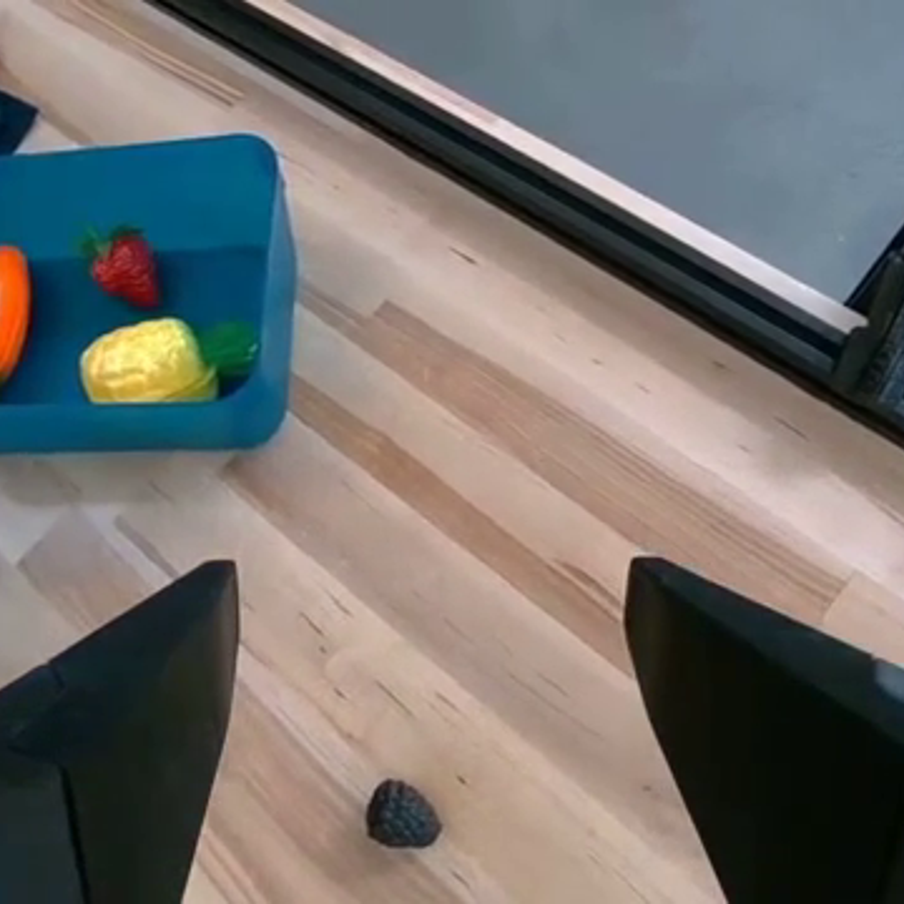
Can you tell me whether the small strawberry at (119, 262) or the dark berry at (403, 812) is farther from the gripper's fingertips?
small strawberry
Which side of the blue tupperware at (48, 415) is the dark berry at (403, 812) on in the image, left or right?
right
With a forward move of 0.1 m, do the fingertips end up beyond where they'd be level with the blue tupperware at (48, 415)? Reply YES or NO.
NO
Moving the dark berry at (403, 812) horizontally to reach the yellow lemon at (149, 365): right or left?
left
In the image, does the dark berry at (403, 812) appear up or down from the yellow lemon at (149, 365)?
down
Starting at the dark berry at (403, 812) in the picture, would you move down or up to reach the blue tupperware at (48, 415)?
up
